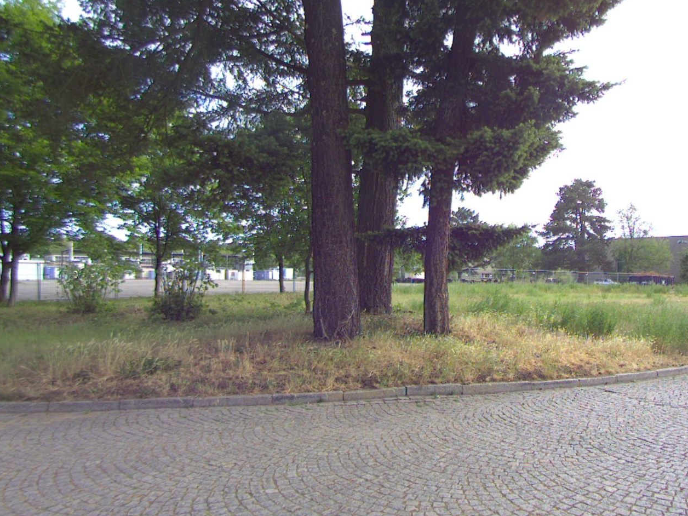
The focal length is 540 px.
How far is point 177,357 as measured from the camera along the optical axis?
25.0 feet

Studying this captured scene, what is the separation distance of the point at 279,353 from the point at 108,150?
6.76 metres

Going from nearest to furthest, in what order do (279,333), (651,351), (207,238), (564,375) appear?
(564,375) → (279,333) → (651,351) → (207,238)

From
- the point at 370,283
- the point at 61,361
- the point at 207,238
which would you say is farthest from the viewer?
the point at 207,238

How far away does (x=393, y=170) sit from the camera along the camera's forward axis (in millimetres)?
8887

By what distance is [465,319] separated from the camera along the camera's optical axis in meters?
11.4

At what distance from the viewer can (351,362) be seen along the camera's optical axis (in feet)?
25.5

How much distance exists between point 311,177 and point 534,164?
13.9ft

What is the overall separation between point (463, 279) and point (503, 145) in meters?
36.3

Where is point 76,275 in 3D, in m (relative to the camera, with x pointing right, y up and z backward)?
(-7.61, -0.49, -15.96)

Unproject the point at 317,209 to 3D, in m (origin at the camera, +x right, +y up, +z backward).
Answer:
(-0.40, 0.73, -8.59)

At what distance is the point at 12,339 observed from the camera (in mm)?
10120

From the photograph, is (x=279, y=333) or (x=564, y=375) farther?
(x=279, y=333)

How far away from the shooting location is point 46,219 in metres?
18.8

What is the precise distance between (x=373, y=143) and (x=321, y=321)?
2.87 metres

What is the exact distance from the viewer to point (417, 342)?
8.65 metres

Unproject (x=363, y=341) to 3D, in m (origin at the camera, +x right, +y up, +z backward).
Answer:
(0.34, -1.30, -8.71)

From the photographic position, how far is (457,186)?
27.7 feet

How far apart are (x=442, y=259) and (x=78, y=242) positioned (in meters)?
16.7

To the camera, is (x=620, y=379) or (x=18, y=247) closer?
(x=620, y=379)

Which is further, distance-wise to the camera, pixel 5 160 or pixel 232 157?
pixel 5 160

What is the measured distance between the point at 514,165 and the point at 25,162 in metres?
16.6

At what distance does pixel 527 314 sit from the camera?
1340 centimetres
